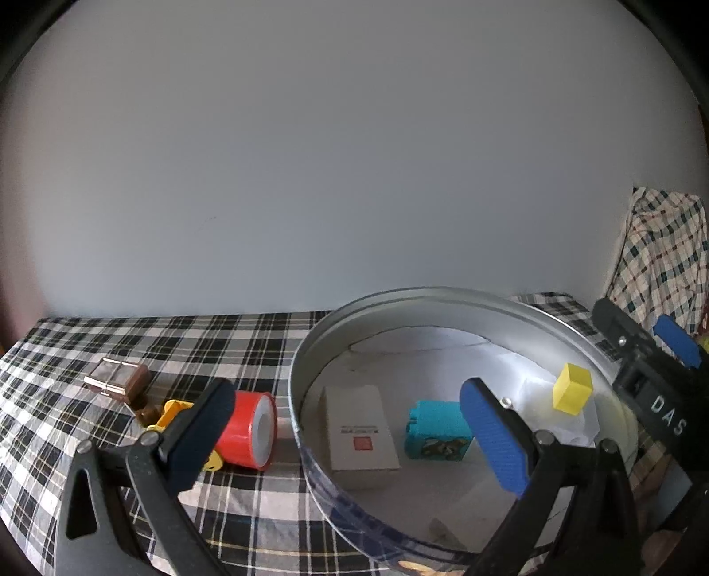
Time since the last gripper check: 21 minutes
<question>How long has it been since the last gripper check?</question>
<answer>21 minutes</answer>
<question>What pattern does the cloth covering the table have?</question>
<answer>A checked plaid pattern</answer>
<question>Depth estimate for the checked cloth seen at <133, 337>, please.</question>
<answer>29.2 centimeters</answer>
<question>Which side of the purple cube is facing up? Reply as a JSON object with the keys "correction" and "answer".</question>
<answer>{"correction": "The cube is yellow, not purple.", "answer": null}</answer>
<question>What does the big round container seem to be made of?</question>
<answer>It seems to be made of shiny, silver-coloured metal.</answer>
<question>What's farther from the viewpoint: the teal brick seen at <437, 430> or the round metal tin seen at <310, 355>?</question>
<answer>the round metal tin</answer>
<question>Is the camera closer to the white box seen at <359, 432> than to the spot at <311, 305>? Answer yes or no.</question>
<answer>yes</answer>
